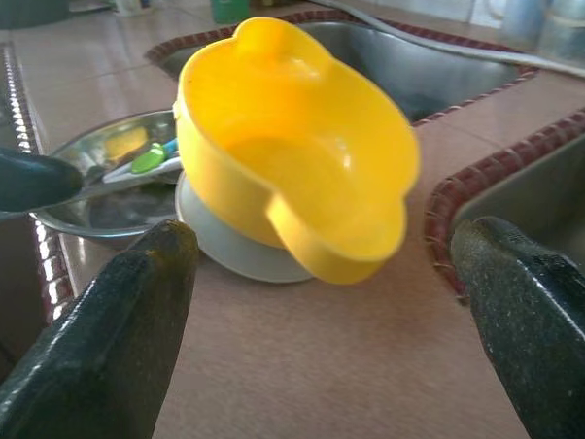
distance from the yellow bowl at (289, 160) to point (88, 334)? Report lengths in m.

0.159 m

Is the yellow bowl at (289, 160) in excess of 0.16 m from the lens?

yes

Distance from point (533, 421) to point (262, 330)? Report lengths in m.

0.110 m

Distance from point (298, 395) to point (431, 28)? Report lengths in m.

0.540 m

